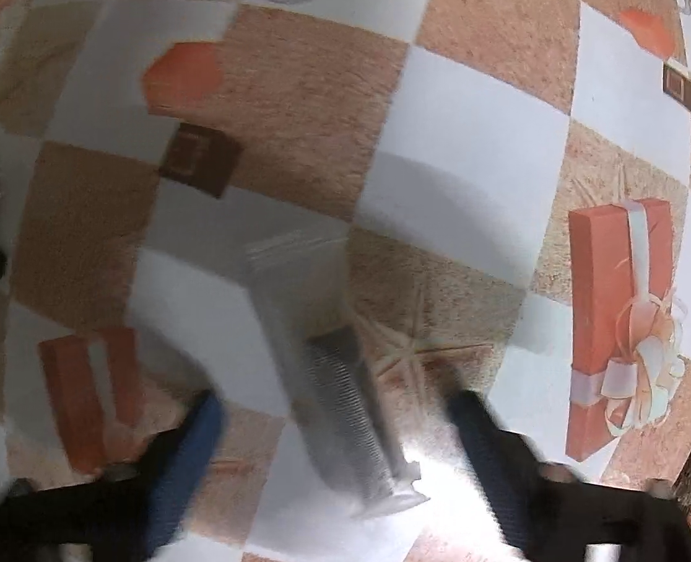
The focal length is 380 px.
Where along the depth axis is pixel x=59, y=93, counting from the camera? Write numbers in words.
five inches

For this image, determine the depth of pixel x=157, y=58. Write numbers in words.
five inches

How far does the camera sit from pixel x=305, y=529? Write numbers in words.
five inches

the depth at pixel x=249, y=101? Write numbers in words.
five inches

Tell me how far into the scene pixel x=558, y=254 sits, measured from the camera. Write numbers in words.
five inches

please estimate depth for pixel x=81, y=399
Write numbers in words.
five inches

